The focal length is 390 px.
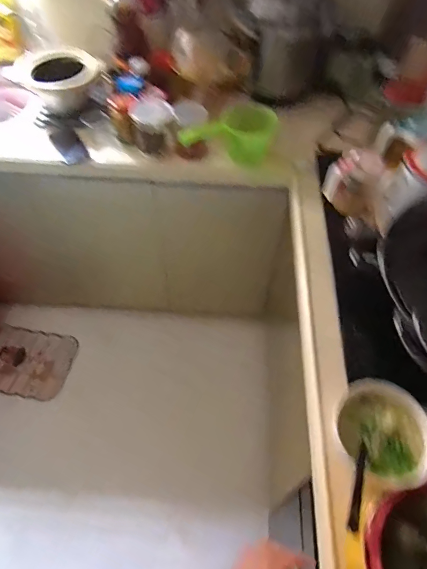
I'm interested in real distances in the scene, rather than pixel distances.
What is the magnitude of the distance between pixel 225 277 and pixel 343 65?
0.771 meters

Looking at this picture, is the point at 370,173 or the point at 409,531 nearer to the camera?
the point at 409,531

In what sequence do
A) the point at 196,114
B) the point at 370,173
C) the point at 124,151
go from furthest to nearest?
the point at 124,151
the point at 196,114
the point at 370,173

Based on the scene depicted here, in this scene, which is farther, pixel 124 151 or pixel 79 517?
pixel 79 517

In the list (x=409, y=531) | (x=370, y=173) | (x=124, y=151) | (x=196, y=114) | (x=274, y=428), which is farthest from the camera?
(x=274, y=428)

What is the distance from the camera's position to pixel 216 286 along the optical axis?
1525mm

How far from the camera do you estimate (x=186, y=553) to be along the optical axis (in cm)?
109.1

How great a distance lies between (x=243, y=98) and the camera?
1.106m

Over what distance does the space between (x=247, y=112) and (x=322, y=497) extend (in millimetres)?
812

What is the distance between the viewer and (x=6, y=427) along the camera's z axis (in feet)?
4.474

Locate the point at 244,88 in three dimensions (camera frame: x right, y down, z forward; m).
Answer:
(0.086, -0.551, 1.094)

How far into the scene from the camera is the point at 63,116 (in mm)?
1114

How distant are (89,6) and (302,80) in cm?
67.4

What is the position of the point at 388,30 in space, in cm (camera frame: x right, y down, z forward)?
(47.9, -69.8, 107.1)

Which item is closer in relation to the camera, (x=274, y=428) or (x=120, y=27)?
(x=120, y=27)

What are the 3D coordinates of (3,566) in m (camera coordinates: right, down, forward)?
(-0.616, 0.827, 1.146)

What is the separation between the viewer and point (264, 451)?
1192 millimetres

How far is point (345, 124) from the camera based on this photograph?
3.555 ft

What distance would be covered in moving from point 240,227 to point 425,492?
0.960 metres

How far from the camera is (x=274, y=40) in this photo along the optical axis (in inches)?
39.92

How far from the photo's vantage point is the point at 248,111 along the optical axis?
3.045ft

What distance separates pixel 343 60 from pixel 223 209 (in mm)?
543

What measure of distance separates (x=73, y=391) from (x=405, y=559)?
4.147 feet
